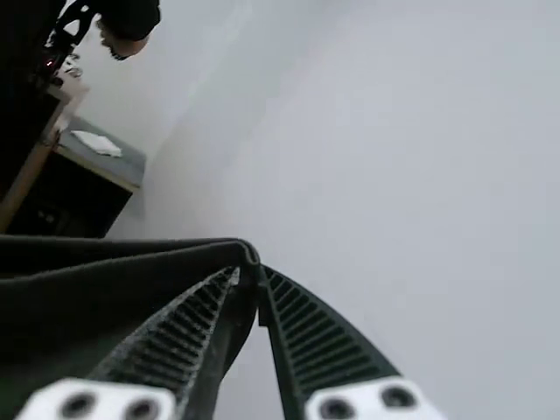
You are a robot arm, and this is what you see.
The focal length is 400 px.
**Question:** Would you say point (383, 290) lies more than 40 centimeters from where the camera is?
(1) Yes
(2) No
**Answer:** 1

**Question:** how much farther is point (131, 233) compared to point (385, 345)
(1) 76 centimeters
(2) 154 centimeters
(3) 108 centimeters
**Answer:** 1

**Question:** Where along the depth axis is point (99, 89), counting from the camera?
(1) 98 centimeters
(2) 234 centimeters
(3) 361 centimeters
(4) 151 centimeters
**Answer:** 4

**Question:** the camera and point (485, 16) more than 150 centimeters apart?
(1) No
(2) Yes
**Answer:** 1

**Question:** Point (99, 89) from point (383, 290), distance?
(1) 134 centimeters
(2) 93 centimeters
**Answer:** 1

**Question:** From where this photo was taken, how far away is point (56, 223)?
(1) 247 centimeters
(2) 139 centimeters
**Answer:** 2

